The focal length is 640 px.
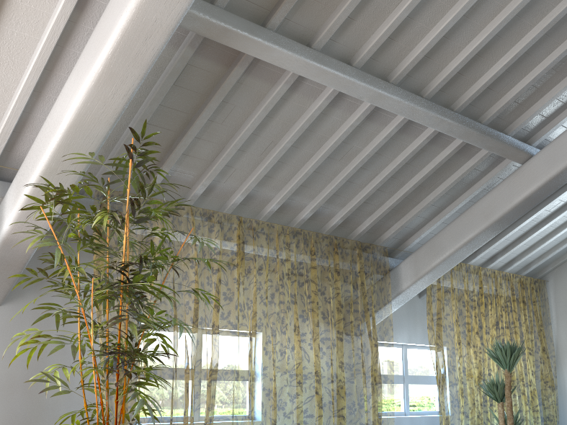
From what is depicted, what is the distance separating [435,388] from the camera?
8.92 meters

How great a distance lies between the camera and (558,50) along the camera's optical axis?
18.2 ft

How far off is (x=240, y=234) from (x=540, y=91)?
1073 cm

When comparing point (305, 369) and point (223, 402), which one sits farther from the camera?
point (305, 369)

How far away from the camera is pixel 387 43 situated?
4935mm

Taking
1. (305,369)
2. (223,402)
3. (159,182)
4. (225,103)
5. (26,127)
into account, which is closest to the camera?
(26,127)

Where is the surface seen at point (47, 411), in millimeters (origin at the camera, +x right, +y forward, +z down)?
(-1992, 5261, 1680)

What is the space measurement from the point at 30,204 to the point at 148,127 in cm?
108

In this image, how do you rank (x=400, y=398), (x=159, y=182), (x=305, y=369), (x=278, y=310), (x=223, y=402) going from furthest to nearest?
(x=305, y=369) → (x=223, y=402) → (x=278, y=310) → (x=400, y=398) → (x=159, y=182)

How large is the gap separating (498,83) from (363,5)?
69.3 inches

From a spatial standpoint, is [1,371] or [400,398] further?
[400,398]

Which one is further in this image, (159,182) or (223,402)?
(223,402)

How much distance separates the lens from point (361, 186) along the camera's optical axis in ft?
20.8

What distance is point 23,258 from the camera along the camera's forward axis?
15.6 ft

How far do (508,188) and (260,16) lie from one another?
10.9 ft

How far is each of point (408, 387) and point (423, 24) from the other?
528 cm

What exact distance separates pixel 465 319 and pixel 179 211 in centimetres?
711

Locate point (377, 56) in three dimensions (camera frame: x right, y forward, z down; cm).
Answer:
(72, 501, -120)

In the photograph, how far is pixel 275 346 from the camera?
911cm

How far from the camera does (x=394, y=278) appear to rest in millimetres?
7312

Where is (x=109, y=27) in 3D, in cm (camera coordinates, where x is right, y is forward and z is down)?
(-97, 354, -103)

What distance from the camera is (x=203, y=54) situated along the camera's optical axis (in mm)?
4487

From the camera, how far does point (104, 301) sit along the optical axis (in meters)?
3.90
